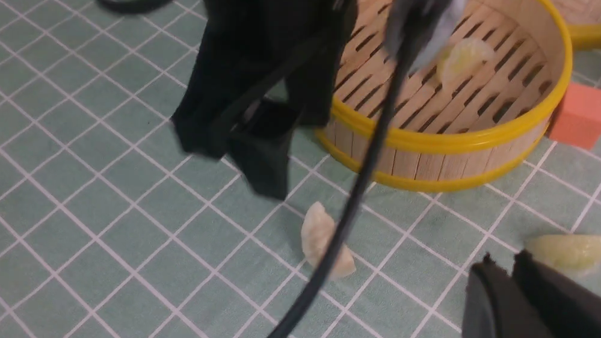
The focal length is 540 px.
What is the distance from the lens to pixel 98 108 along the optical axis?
1.776ft

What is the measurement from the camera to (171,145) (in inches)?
20.04

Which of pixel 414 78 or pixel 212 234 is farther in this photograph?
pixel 414 78

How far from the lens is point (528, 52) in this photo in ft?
1.66

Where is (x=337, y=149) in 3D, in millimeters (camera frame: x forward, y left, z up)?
(477, -32, 17)

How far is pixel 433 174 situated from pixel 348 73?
0.13m

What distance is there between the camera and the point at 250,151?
0.829 ft

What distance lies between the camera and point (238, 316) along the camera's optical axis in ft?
1.34

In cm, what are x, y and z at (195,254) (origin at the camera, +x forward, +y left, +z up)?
(44.2, 8.5, -6.9)

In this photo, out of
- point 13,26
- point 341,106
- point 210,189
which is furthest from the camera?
point 13,26

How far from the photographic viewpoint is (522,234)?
0.44 meters

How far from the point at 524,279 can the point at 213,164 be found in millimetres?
412

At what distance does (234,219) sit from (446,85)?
0.724 ft

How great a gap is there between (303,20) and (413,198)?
259 mm

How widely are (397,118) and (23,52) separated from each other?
0.42m

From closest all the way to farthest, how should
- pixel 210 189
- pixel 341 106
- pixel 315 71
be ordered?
pixel 315 71 < pixel 341 106 < pixel 210 189

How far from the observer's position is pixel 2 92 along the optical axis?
56.3cm

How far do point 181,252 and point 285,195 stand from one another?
0.573ft

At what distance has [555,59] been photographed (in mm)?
475

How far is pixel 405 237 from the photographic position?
1.443 feet

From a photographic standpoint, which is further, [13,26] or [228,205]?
[13,26]

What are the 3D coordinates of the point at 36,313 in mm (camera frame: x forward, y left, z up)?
(420, 204, -112)

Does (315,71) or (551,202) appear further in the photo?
(551,202)
